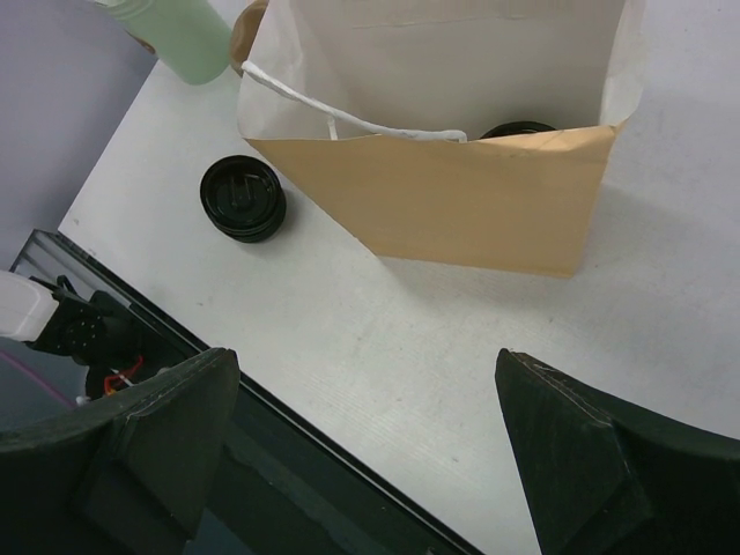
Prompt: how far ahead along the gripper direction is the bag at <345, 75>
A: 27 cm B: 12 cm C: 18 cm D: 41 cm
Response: A: 27 cm

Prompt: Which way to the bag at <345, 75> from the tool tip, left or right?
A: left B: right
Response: A: left

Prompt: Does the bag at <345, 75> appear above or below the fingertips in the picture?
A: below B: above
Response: B: above

